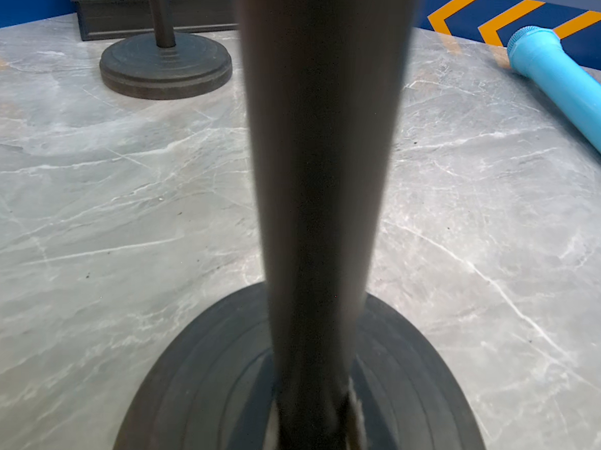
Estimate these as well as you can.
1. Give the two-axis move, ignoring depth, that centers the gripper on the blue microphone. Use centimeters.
Right 23.3cm; up 1.0cm
